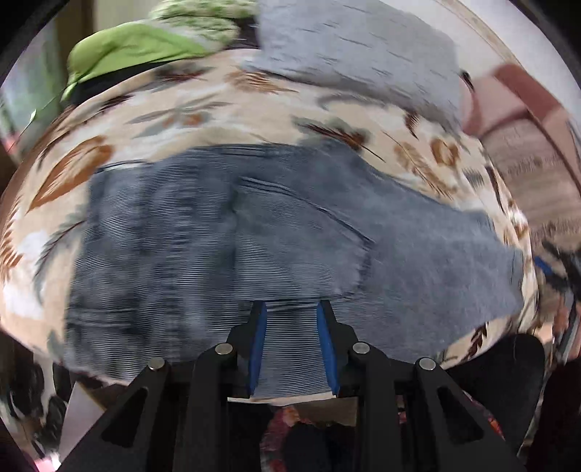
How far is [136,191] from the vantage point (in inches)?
5.97

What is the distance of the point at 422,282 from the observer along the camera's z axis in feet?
0.702

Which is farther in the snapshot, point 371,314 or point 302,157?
point 302,157

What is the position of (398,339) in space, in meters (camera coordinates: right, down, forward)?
(0.102, 0.084, 0.178)

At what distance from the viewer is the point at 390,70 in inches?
14.92

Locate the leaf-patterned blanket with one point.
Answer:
(109, 119)

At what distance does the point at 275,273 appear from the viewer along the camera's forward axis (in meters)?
0.163

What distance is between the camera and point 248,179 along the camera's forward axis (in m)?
0.188

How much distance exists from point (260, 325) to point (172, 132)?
0.287 metres

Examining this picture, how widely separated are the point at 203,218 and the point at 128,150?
0.193 m

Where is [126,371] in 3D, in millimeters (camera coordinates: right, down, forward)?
(-109, 81, 102)

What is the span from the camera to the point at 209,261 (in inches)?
5.68

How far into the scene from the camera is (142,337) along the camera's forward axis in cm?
11.7

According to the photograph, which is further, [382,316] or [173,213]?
[382,316]

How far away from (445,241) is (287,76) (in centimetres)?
45.4

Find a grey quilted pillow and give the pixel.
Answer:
(363, 55)

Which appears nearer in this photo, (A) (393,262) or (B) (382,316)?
(B) (382,316)

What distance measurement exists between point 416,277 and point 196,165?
0.811 ft

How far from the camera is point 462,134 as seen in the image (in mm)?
576
